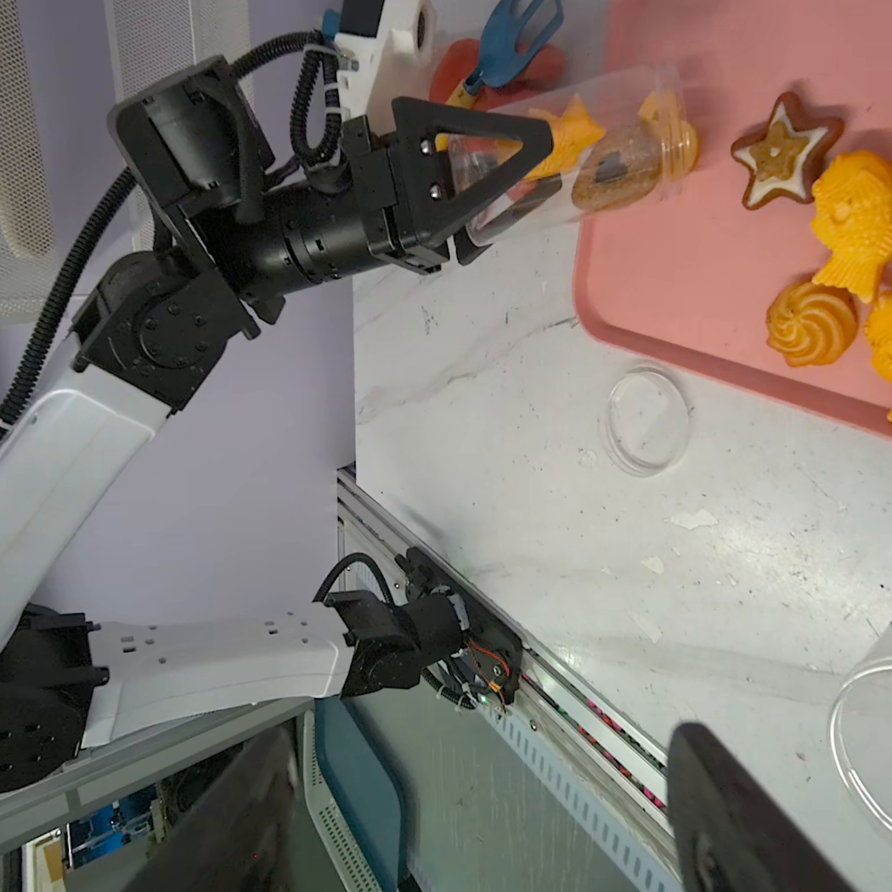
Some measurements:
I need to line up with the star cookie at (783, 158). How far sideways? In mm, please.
Probably 147 mm right.
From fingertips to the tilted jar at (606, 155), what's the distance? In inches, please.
Looks like 11.1 in.
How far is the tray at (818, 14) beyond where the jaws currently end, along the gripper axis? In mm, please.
Close to 262 mm.
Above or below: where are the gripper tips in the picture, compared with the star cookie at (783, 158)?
The gripper tips appear below the star cookie at (783, 158) in the picture.
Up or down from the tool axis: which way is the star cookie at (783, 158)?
It's up in the gripper's frame.
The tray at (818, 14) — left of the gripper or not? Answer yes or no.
no
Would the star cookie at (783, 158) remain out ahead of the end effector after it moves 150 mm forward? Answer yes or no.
yes
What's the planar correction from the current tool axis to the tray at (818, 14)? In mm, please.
It's 159 mm right and 132 mm up.
